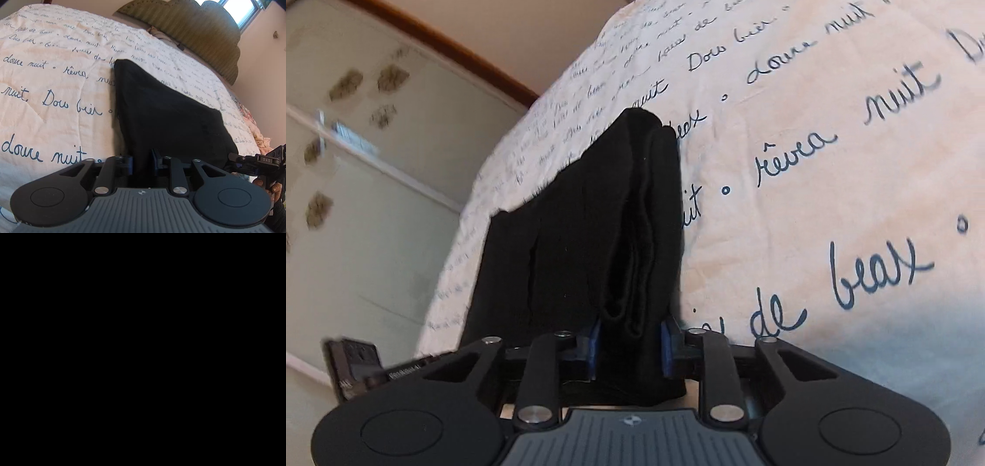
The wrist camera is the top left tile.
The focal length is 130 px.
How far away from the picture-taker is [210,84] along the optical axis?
57.1cm

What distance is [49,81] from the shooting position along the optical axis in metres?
0.140

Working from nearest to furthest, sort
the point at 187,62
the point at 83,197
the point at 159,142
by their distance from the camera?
the point at 83,197 < the point at 159,142 < the point at 187,62

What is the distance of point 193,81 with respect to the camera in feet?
1.389

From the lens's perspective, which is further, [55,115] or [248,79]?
[248,79]

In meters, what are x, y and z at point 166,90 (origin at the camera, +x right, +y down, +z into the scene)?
(0.046, -0.053, 0.230)

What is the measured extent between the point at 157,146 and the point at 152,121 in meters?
0.034

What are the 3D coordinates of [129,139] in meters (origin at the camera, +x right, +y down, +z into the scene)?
(-0.011, 0.019, 0.138)

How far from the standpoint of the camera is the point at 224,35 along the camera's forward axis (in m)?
1.139

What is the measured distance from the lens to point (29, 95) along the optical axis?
115 mm

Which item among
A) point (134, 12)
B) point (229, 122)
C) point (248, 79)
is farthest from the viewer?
point (248, 79)

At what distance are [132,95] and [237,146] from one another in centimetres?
37.4

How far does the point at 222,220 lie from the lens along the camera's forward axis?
0.112 ft

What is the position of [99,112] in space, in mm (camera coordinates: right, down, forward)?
(-51, -10, 162)

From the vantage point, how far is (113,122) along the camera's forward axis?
0.165 meters

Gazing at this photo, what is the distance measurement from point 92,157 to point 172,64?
0.397m

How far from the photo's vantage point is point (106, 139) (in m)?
0.146

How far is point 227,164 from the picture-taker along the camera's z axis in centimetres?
21.9

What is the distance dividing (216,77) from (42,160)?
3.321 feet

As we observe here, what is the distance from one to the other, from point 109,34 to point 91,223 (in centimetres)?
39.9

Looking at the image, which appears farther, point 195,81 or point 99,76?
point 195,81

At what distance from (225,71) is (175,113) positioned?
199.4 cm

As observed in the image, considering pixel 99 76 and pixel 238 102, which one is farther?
pixel 238 102
